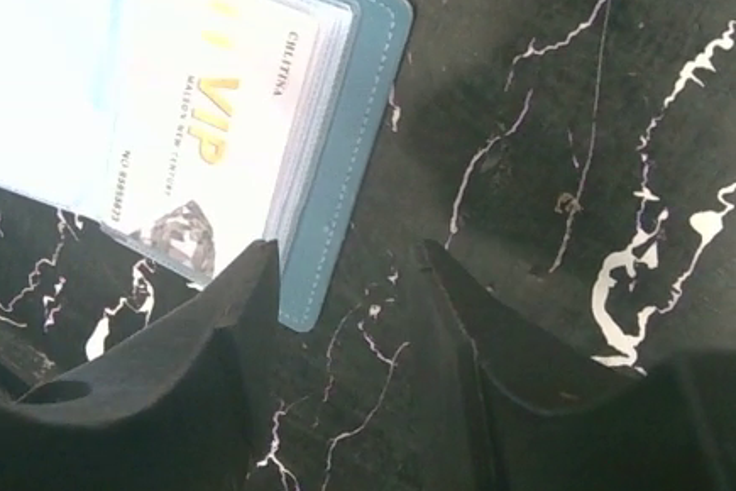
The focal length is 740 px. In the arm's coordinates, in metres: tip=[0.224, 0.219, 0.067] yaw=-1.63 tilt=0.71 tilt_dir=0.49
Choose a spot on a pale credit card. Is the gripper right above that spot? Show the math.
Pale credit card: at (217, 43)
Going straight down, the gripper lands at: (425, 179)
Gap right in the picture ≈ -0.057 m
Gap up in the picture ≈ 0.035 m
Picture right, in the arm's axes = (cos(yaw), sin(yaw)) = (cos(-1.63), sin(-1.63)) = (-0.059, -0.998)
Picture up, in the arm's axes = (-sin(yaw), cos(yaw)) = (0.998, -0.059)
Move = gap right × picture right + gap up × picture up = -0.057 × (-0.059, -0.998) + 0.035 × (0.998, -0.059) = (0.038, 0.055) m
New position = tip + move = (0.224, 0.219) + (0.038, 0.055) = (0.262, 0.274) m
Length of the move = √(0.038² + 0.055²) = 0.067 m
Lined up (within 0.02 m)? 0.067 ≥ 0.02, so no
